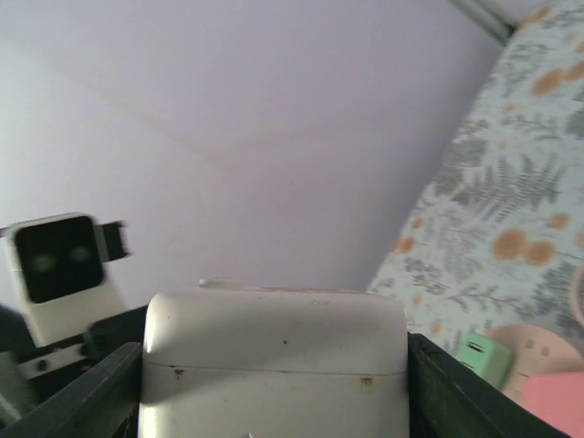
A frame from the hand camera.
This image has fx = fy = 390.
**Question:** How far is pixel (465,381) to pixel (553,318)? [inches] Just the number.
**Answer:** 15.2

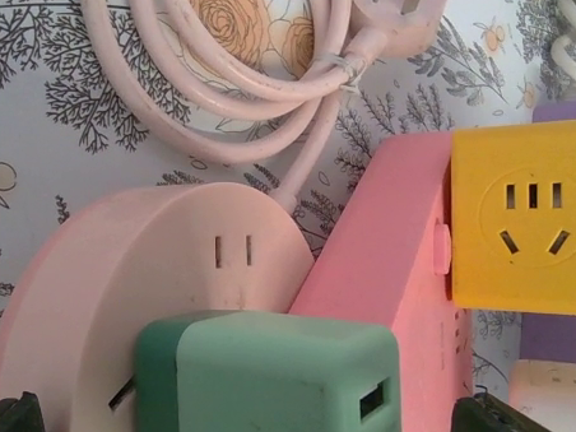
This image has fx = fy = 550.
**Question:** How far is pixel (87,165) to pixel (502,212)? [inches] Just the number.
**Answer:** 5.0

